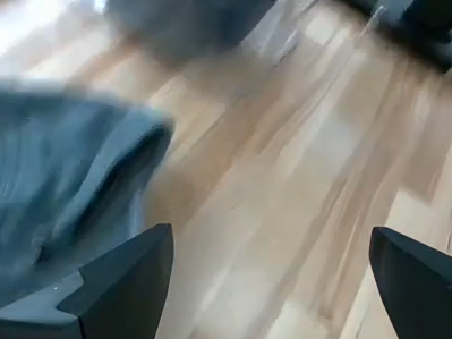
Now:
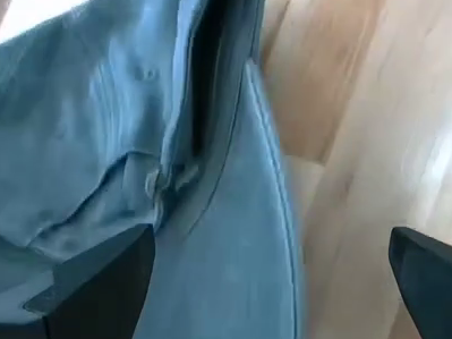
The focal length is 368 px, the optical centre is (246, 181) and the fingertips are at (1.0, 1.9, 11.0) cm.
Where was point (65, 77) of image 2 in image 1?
out of view
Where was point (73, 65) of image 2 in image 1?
out of view
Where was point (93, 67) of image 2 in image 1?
[6, 132]
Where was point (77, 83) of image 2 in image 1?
out of view
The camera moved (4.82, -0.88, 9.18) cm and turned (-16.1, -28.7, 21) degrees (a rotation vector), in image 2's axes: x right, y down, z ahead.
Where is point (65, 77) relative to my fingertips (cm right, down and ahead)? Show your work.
In image 1: out of view, so can't triangulate
Depth by eye ≈ 19.5 cm
Right of the camera = (x − centre x) × depth ÷ focal length = (65 − 246) × 19.5 ÷ 368 = -9.6 cm
Down from the camera = (y − centre y) × depth ÷ focal length = (77 − 181) × 19.5 ÷ 368 = -5.5 cm
From the fingertips = (right, down, depth) − fingertips = (-9.6, -5.5, 19.5) − (1.0, 1.9, 11.0) = (-10.6, -7.4, 8.5) cm
Between the fingers? no
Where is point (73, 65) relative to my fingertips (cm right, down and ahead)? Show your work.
In image 1: out of view, so can't triangulate
Depth by eye ≈ 19.5 cm
Right of the camera = (x − centre x) × depth ÷ focal length = (73 − 246) × 19.5 ÷ 368 = -9.2 cm
Down from the camera = (y − centre y) × depth ÷ focal length = (65 − 181) × 19.5 ÷ 368 = -6.1 cm
From the fingertips = (right, down, depth) − fingertips = (-9.2, -6.1, 19.5) − (1.0, 1.9, 11.0) = (-10.2, -8.0, 8.5) cm
Between the fingers? no
